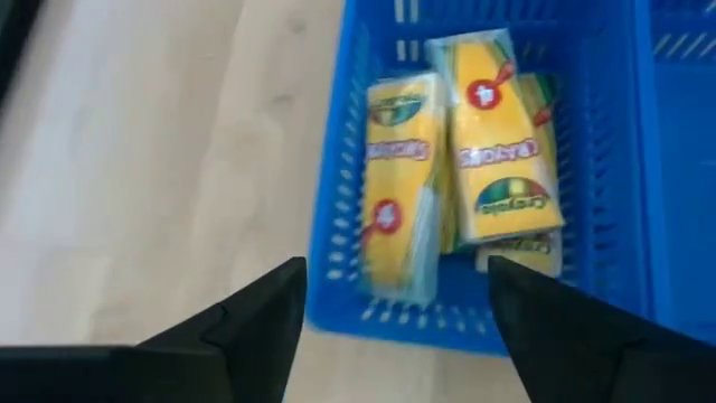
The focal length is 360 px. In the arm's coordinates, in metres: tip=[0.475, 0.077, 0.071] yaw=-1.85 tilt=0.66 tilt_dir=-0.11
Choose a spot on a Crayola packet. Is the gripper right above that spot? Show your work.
Crayola packet: at (508, 203)
Spot straight below the gripper: (398, 279)
Error right in the image: about 0.040 m
Error up in the image: about 0.025 m
Image right, in the arm's axes = (cos(yaw), sin(yaw)) = (cos(-1.85), sin(-1.85)) = (-0.276, -0.961)
Image up, in the arm's axes = (-sin(yaw), cos(yaw)) = (0.961, -0.276)
Move = error right * image right + error up * image up = 0.040 * (-0.276, -0.961) + 0.025 * (0.961, -0.276) = (0.013, -0.045) m
New position = tip + move = (0.475, 0.077) + (0.013, -0.045) = (0.488, 0.032) m
Distance to move = sqrt(0.013^2 + (-0.045)^2) = 0.047 m
Lined up (within 0.02 m)? 0.047 >= 0.02, so no
